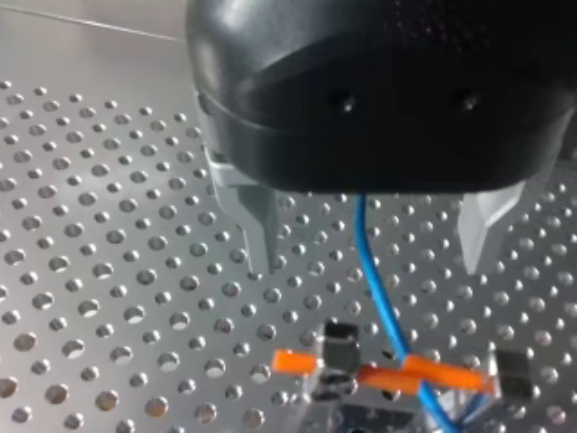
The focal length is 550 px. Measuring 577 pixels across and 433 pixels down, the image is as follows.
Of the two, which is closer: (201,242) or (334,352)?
(334,352)

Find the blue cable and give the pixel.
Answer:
(384, 305)

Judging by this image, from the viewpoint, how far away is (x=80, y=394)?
231mm

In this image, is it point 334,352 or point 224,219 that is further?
point 224,219

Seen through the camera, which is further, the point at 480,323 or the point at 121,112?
the point at 121,112

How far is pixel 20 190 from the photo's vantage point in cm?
28.8

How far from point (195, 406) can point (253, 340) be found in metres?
0.04

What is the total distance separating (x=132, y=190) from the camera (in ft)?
0.97

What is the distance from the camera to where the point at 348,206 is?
308 mm

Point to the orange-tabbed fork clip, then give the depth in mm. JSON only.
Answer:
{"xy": [366, 372], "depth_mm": 81}

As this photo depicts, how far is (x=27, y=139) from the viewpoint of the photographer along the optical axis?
30.9 centimetres

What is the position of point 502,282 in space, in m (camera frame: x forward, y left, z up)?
(0.288, -0.115, -0.036)

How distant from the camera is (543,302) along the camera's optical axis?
28.4 centimetres

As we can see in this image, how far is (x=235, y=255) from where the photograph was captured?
28.3 centimetres

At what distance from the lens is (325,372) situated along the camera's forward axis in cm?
7.6

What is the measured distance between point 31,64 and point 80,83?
33 millimetres

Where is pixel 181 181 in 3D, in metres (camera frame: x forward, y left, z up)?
(0.306, 0.058, 0.019)

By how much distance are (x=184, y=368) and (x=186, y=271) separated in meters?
0.05

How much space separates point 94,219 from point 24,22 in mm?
166
